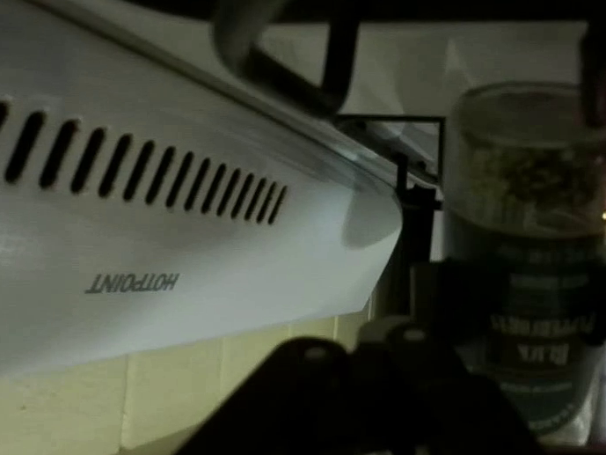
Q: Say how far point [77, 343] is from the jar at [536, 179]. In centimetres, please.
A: roughly 16.9 cm
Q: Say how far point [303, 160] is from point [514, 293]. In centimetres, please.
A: roughly 18.9 cm
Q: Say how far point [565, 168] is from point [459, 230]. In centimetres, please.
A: roughly 2.9 cm
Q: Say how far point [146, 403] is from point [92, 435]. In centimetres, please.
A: roughly 3.6 cm
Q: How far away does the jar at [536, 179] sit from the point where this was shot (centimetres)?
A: roughly 13.1 cm
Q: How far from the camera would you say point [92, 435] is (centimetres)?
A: roughly 31.3 cm
